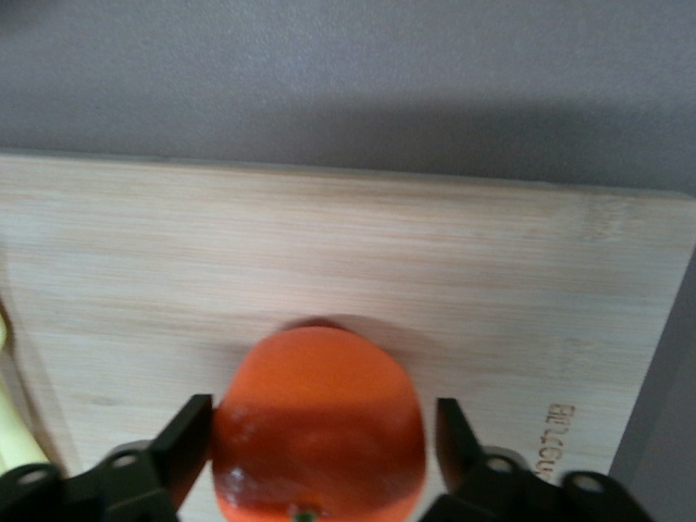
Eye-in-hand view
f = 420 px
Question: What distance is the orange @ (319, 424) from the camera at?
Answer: Somewhere near 12.4cm.

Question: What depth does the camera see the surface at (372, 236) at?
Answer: Around 14.9cm.

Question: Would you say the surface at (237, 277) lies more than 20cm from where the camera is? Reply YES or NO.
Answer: NO.

